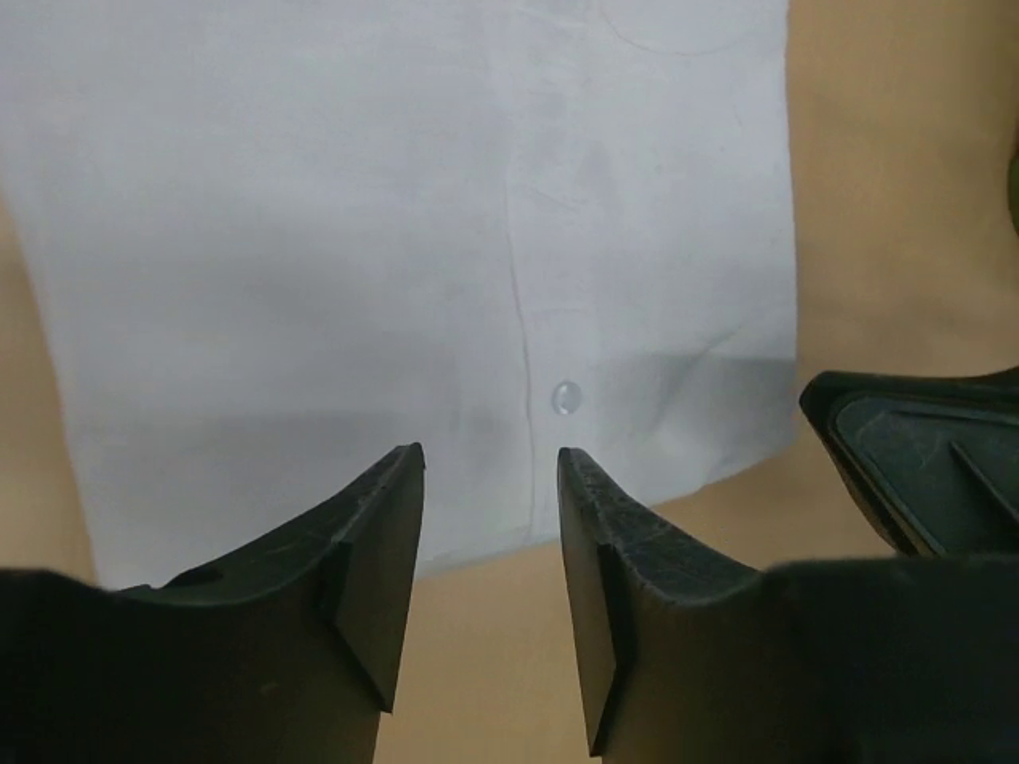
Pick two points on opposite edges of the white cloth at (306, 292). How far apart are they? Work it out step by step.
Physical span ≈ 28.7 cm
Edge pixels: (39, 292), (793, 292)
Apparent span = 793 - 39 = 754 px
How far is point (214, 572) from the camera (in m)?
0.076
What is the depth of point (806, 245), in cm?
29.7
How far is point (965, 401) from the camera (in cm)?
17.0
